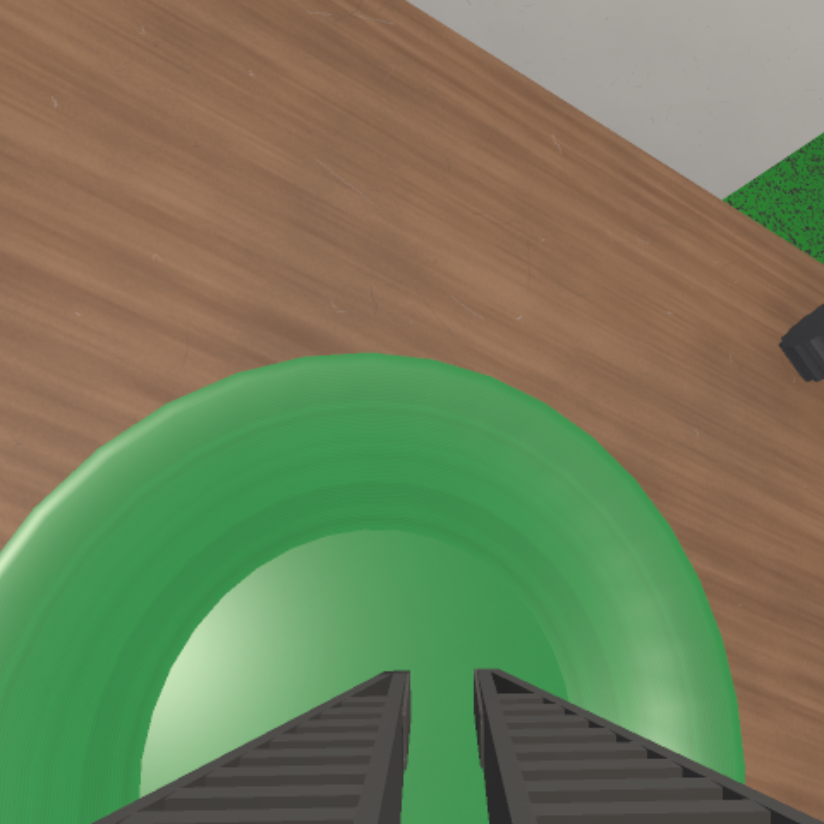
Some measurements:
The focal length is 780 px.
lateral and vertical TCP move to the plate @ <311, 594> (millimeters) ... 29 left, then 8 up
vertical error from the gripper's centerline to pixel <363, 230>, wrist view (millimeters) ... 98 up
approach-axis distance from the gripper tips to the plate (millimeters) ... 38
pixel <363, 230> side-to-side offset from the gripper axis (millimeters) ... 21 left
